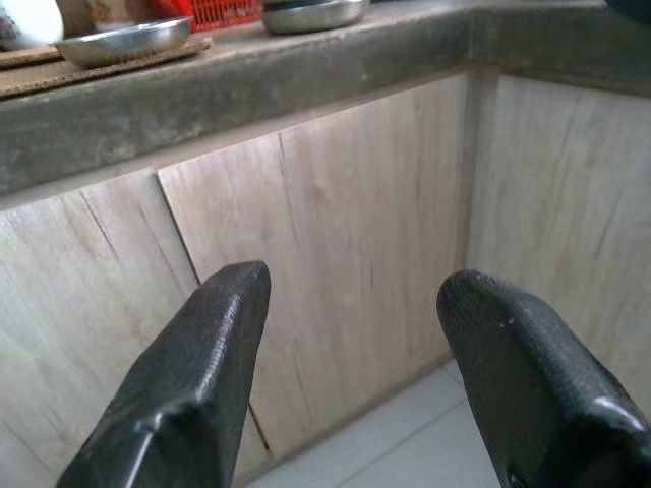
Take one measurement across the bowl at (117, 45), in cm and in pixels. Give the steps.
Actual size ~ 13.6 cm
Opposite edges: (65, 56), (189, 31)
Size in the image = sqrt((189 - 65)**2 + (56 - 31)**2) = 126 px
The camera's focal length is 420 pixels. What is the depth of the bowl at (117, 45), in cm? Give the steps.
Distance from the camera = focal length * actual size / size in the image = 420 * 13.6 / 126 = 45.3 cm
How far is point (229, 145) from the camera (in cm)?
51.5
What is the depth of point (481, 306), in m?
0.08
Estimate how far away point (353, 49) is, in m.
0.53
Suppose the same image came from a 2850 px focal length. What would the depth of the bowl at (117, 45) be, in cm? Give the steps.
Distance from the camera = focal length * actual size / size in the image = 2850 * 13.6 / 126 = 307.6 cm
